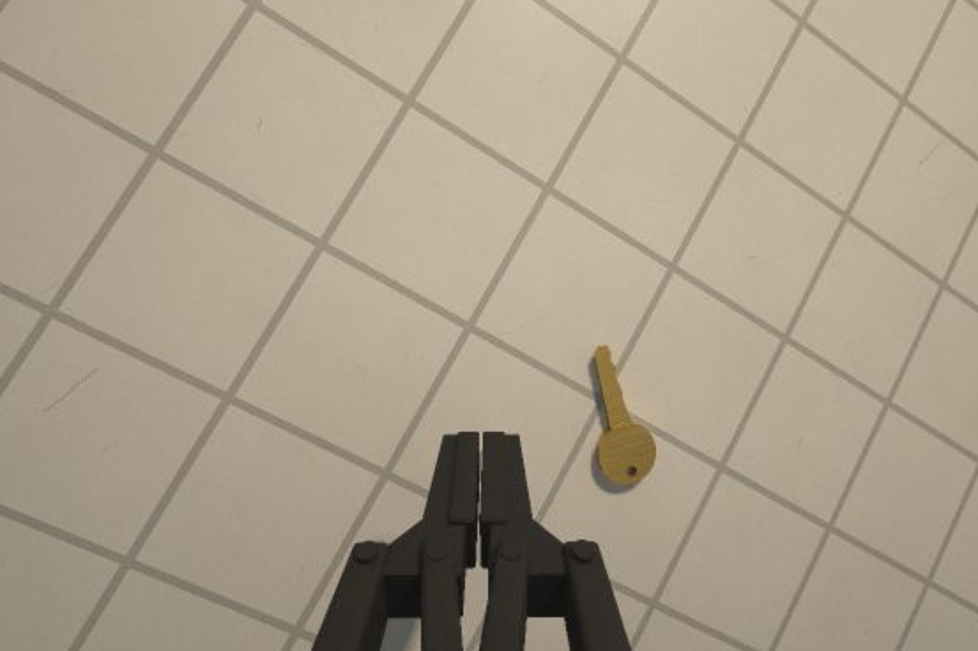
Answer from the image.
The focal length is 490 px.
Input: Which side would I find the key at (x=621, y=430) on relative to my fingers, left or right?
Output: right
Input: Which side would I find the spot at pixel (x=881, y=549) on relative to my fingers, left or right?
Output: right
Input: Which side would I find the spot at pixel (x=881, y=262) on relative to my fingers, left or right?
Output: right
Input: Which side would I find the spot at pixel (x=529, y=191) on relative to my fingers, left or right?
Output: right
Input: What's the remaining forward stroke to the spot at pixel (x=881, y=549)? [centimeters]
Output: about 3.6 cm
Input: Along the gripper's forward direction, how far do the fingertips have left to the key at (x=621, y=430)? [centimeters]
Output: about 3.4 cm
